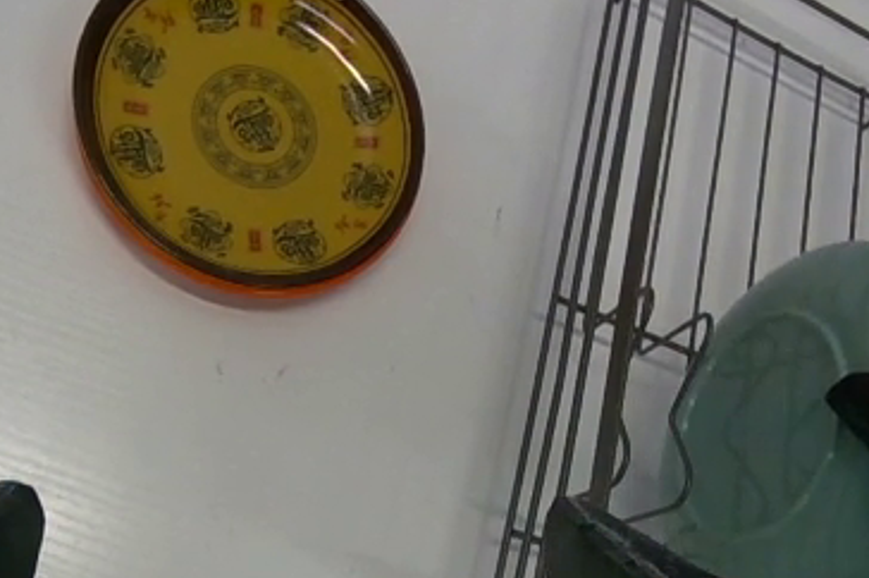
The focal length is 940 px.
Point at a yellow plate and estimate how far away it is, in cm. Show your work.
Pixel: (247, 101)
Edge pixels: (77, 117), (421, 117)
Span in pixels = 421 - 77 = 344 px
True span ≈ 14.9 cm
Depth = focal length · true span / span in pixels = 940 · 14.9 / 344 = 40.7 cm
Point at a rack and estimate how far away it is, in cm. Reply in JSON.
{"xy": [746, 146], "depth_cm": 50.3}
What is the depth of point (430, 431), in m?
0.410
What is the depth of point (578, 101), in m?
0.470
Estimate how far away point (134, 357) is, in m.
0.372
